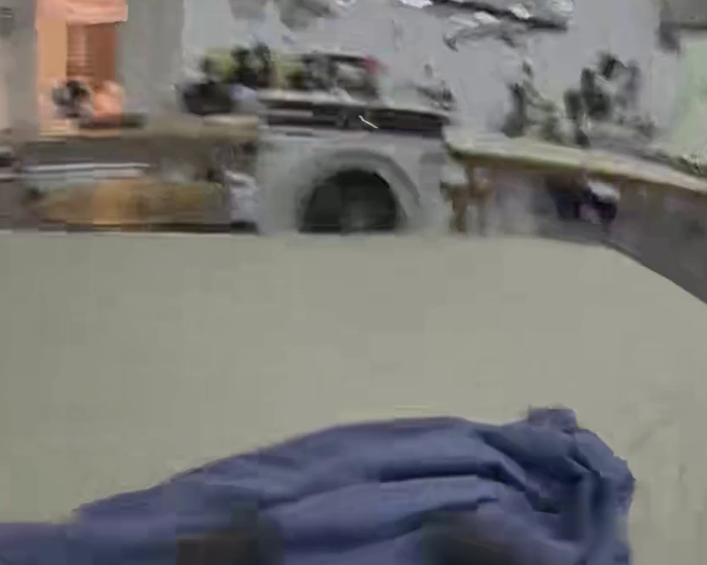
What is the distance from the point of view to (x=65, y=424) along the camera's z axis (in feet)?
1.326

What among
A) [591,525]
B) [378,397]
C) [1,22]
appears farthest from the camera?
[1,22]

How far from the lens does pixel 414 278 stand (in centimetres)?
87.6

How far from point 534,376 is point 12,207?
12.438 ft

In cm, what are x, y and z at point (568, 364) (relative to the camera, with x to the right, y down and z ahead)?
(29.8, 11.2, 62.8)

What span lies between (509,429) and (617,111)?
4365mm

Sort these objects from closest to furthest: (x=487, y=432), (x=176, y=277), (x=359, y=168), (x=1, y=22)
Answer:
1. (x=487, y=432)
2. (x=176, y=277)
3. (x=359, y=168)
4. (x=1, y=22)

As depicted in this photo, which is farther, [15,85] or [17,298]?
[15,85]

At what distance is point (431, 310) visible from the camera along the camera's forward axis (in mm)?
752

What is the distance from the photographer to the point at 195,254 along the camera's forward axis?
2.904 feet

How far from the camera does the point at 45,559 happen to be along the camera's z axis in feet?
0.873

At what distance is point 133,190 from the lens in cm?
186.1

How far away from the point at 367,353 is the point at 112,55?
20.232 ft

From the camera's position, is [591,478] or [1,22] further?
[1,22]

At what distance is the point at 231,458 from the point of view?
38.8 centimetres

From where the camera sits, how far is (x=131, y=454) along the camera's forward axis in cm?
38.8

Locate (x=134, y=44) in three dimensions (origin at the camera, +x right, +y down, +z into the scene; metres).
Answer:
(-2.666, -2.959, 5.158)

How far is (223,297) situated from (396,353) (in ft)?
0.925

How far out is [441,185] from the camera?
154.8cm

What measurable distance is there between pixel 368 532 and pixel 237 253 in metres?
0.695

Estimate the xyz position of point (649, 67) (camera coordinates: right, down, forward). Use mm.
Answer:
(4183, -3060, 5668)

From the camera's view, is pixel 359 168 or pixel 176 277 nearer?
pixel 176 277

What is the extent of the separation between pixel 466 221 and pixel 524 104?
5434 mm
